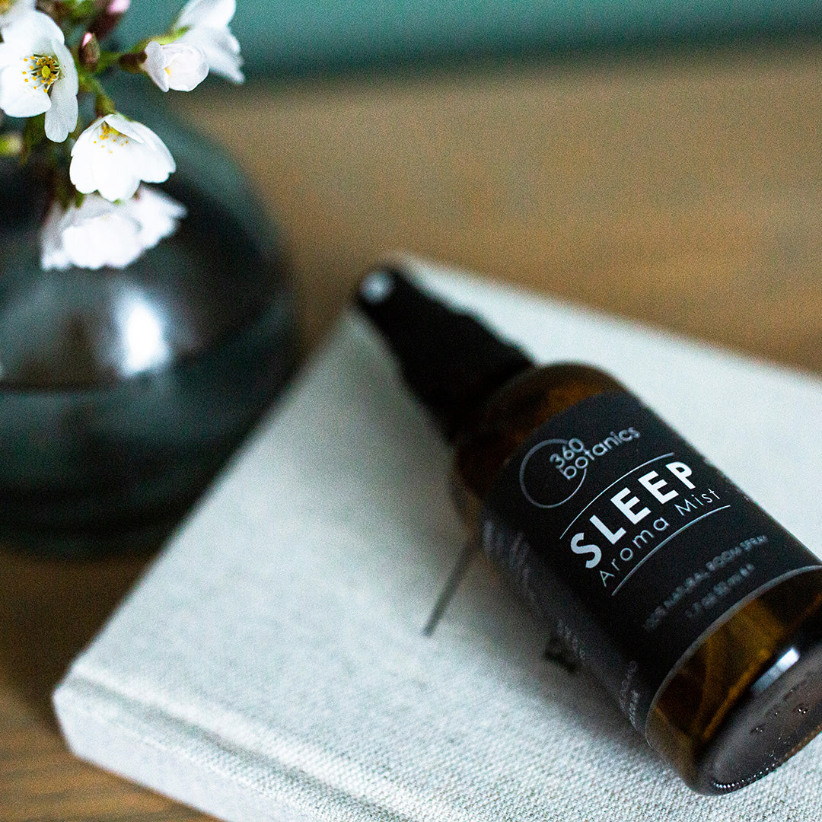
Comparing the white cherry blossom flower at x=106, y=230 with the black spray nozzle, the nearer to the camera is the white cherry blossom flower.
The camera is separated from the spot at pixel x=817, y=292 by 44.6 centimetres.
Measured from the camera, the spot at pixel x=534, y=659 is 32.1 centimetres away.
From the lens, the spot at pixel x=718, y=613 is about 26.9 centimetres away.
The spot at pixel x=747, y=673 sits 26.8 centimetres from the camera.
In the real scene, the white cherry blossom flower at x=106, y=230 and the black spray nozzle at x=439, y=347 are separated by 8.7 centimetres, point to point.
